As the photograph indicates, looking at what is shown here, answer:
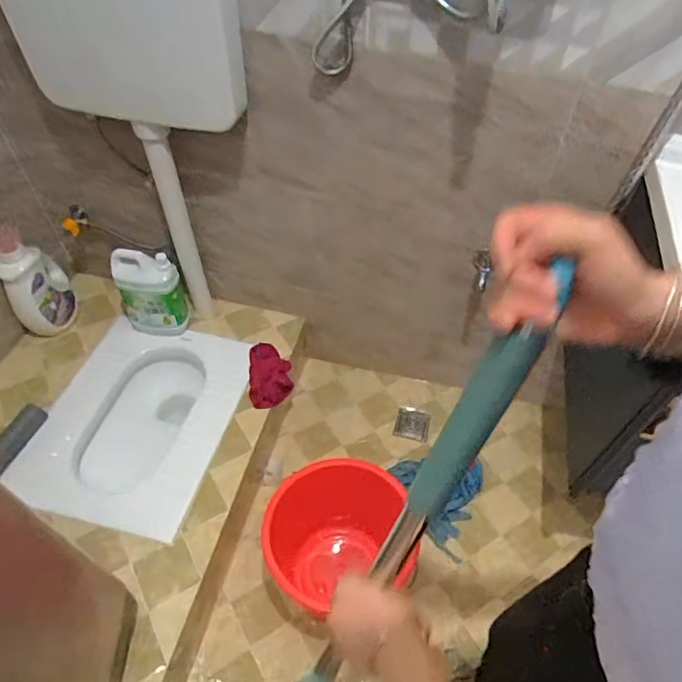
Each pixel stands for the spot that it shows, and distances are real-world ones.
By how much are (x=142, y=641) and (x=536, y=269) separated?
0.96 m

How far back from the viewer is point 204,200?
1.18 meters

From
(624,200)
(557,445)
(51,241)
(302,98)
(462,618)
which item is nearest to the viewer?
(624,200)

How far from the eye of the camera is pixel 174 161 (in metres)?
1.07

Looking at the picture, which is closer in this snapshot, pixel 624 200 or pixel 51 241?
pixel 624 200

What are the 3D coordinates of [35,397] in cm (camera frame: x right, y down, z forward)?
(-75.4, 14.5, 130.3)

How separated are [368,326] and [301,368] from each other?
0.33 meters

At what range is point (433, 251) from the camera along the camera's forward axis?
1.12m

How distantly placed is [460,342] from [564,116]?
25.07 inches

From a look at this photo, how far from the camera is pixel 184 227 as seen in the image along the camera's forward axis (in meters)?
1.23

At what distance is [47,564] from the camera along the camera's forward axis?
0.92 metres

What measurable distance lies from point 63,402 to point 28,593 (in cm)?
45.3

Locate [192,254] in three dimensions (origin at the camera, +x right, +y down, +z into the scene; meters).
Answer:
(-0.367, -0.211, 1.311)

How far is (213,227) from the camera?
1247 millimetres

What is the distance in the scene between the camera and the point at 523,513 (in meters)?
1.24

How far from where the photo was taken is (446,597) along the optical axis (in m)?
1.10

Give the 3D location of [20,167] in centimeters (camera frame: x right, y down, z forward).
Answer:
(-75.6, -40.8, 128.6)

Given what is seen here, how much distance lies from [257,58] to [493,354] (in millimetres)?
763

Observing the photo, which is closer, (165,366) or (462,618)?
(462,618)

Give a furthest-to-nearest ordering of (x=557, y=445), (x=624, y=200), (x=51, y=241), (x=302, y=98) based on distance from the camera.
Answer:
1. (x=51, y=241)
2. (x=557, y=445)
3. (x=302, y=98)
4. (x=624, y=200)

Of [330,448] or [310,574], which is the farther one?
[330,448]

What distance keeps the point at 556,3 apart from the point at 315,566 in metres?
1.17

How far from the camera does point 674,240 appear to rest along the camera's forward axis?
2.958 ft
